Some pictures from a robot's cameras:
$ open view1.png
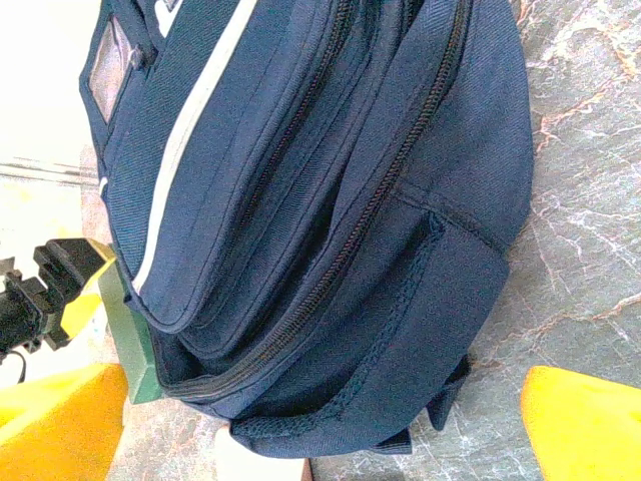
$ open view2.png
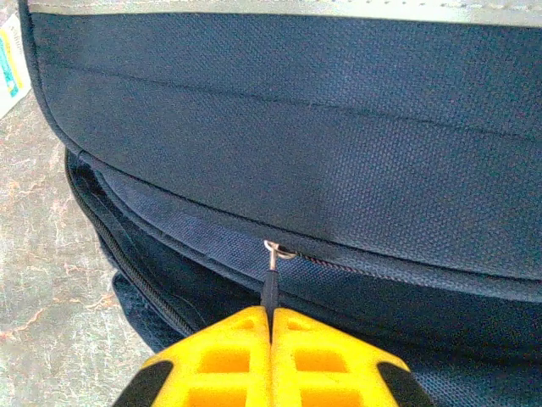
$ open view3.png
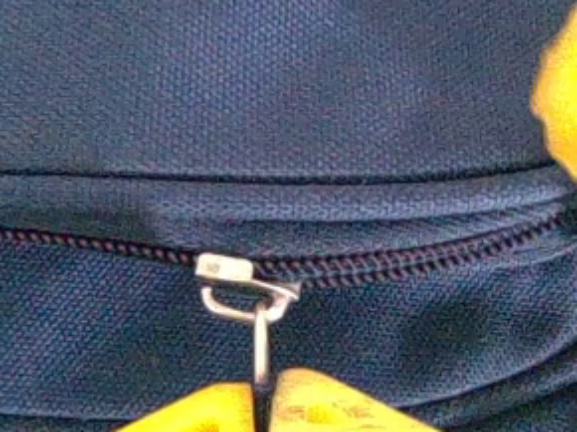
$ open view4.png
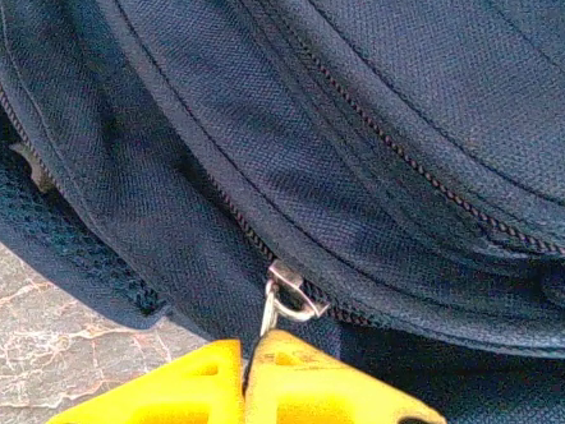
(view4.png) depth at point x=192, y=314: 130 mm
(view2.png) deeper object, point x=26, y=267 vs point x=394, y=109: Point x=26, y=267
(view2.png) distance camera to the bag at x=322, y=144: 80 mm
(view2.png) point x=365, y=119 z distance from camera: 76 mm
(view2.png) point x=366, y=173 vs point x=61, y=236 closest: Point x=366, y=173
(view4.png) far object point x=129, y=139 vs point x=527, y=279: Point x=129, y=139
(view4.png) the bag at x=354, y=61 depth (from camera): 94 mm
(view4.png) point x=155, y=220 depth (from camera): 131 mm
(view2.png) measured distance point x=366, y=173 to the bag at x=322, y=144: 13 mm
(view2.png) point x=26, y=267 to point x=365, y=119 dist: 368 mm
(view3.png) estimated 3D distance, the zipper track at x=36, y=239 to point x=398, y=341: 53 mm
